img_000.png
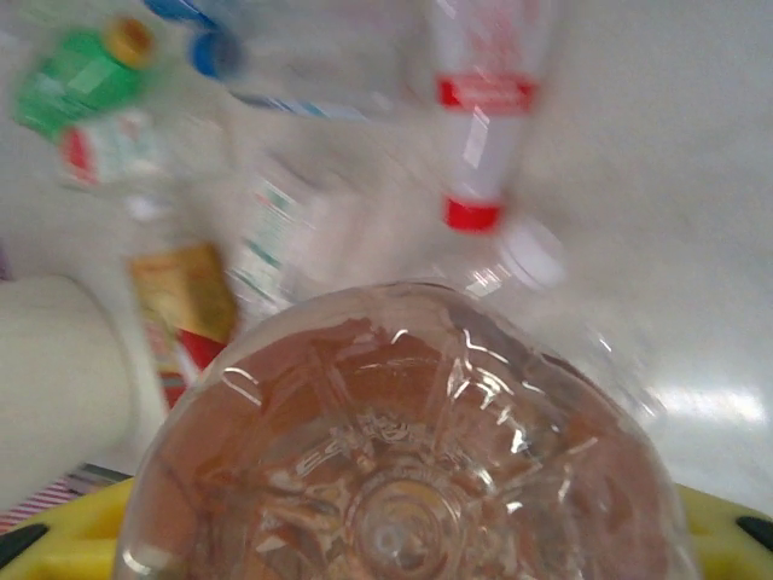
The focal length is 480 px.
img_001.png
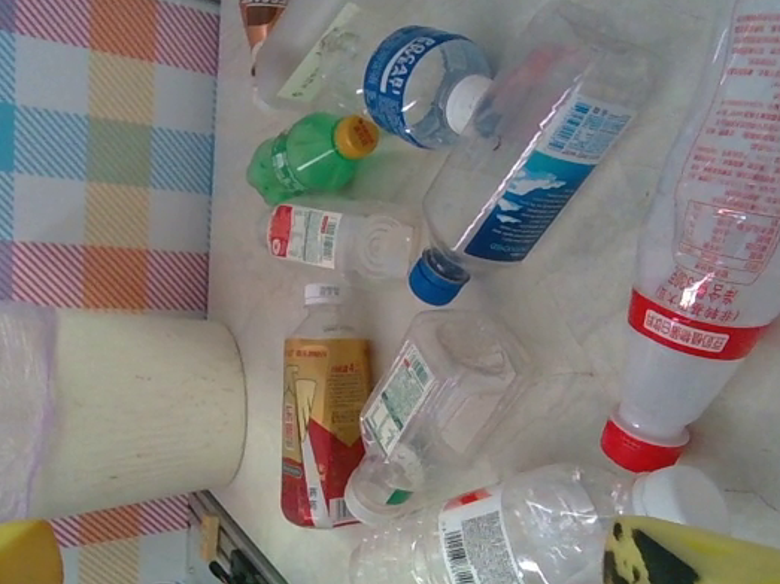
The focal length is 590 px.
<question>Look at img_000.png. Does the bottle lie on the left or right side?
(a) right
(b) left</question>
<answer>(b) left</answer>
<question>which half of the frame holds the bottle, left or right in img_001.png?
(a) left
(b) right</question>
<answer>(b) right</answer>
